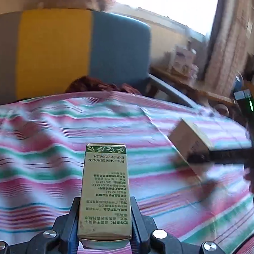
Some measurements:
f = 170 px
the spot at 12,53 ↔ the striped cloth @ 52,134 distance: 0.72 meters.
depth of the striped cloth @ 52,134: 0.26 meters.
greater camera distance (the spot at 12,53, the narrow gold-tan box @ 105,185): The spot at 12,53.
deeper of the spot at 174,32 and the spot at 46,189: The spot at 174,32.
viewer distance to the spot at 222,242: 0.17 meters.
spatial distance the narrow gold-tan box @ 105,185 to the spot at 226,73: 1.72 meters.
